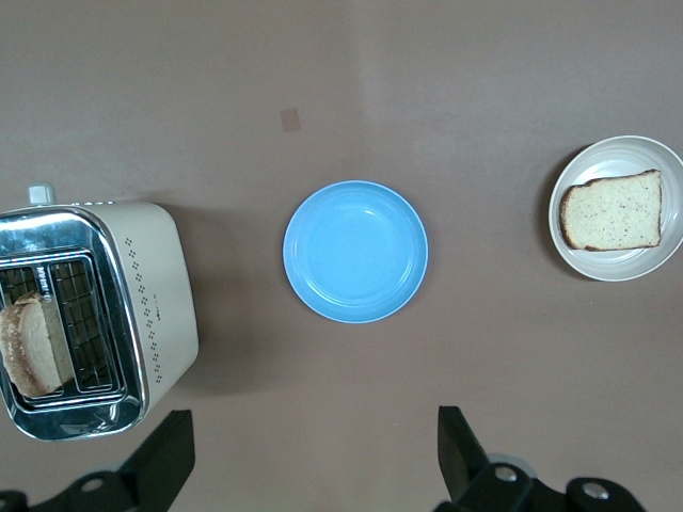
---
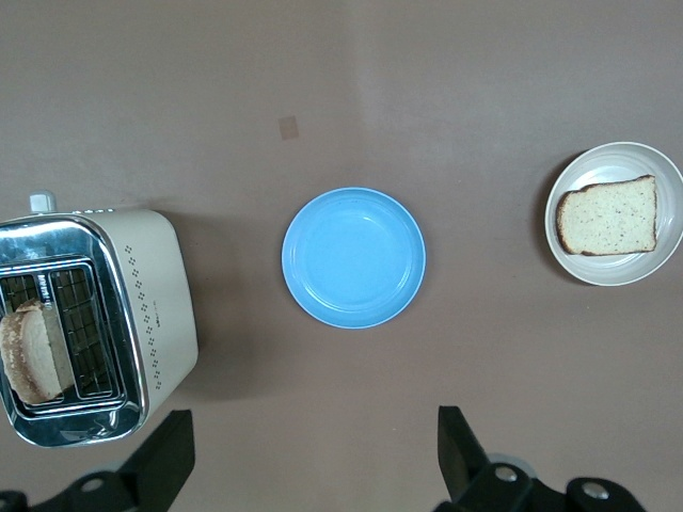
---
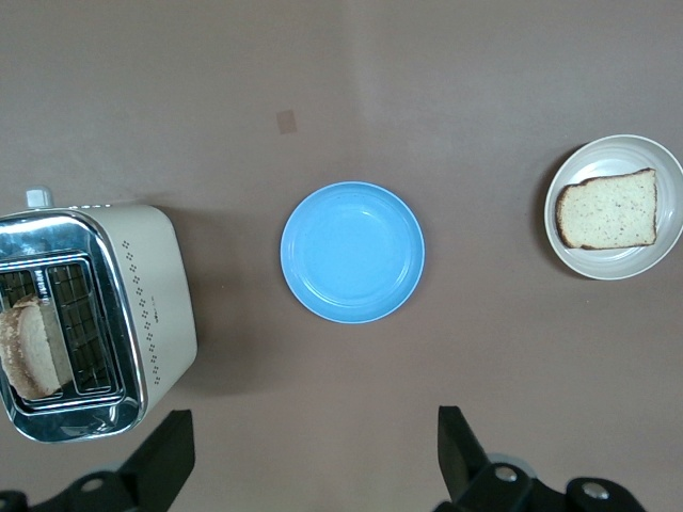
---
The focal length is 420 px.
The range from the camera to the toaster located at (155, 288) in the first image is 480 millimeters.
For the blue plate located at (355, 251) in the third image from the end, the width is 201 millimeters.
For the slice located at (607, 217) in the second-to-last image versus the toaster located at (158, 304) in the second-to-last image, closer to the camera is the toaster.
